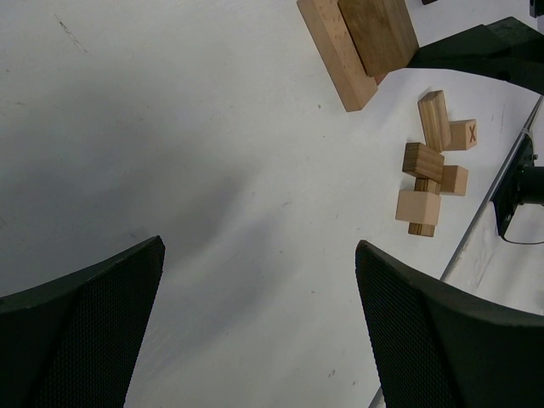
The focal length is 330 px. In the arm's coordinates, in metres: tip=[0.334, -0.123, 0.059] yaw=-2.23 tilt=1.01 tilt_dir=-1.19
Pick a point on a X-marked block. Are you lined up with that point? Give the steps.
X-marked block: at (466, 134)
Spot straight below the gripper: (200, 231)
Error right in the image: about 0.304 m
Error up in the image: about 0.086 m
Image right, in the arm's axes = (cos(yaw), sin(yaw)) = (cos(-2.23), sin(-2.23)) = (-0.612, -0.790)
Image up, in the arm's axes = (-sin(yaw), cos(yaw)) = (0.790, -0.612)
Move = error right * image right + error up * image up = 0.304 * (-0.612, -0.790) + 0.086 * (0.790, -0.612) = (-0.118, -0.293) m
Goal = tip + move = (0.334, -0.123) + (-0.118, -0.293) = (0.216, -0.416) m
Length of the move = sqrt((-0.118)^2 + (-0.293)^2) = 0.316 m
Lined up (within 0.02 m)? 0.316 >= 0.02, so no
